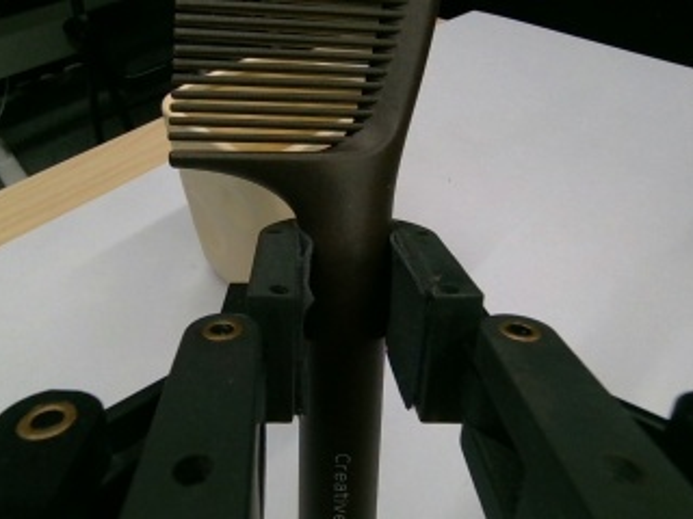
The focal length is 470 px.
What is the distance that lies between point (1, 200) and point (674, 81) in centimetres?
59.9

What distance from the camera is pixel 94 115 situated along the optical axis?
4.233 feet

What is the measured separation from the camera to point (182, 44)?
9.2 centimetres

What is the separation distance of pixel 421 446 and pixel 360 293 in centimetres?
14.3

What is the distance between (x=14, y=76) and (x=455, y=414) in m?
1.69

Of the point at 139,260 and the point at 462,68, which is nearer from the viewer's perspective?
the point at 139,260

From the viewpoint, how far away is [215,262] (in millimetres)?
263

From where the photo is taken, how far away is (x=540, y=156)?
370 millimetres

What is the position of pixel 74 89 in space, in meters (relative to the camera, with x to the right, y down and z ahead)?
(-1.047, -0.655, 1.727)

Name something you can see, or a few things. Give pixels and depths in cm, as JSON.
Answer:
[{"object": "cream-coloured cup", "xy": [226, 217], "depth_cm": 21.9}, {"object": "dark brown comb", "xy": [336, 163], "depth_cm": 9.3}]

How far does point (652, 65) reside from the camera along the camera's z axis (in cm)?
47.3

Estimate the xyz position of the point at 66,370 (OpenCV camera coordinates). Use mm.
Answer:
(-146, 58, 234)

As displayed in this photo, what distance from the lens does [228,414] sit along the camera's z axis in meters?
0.06

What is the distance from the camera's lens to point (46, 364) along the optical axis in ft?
0.77

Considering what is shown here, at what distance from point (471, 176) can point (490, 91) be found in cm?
13.2

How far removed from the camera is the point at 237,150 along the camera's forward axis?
0.09m

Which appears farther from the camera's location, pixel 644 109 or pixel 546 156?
pixel 644 109

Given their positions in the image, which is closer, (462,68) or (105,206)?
(105,206)
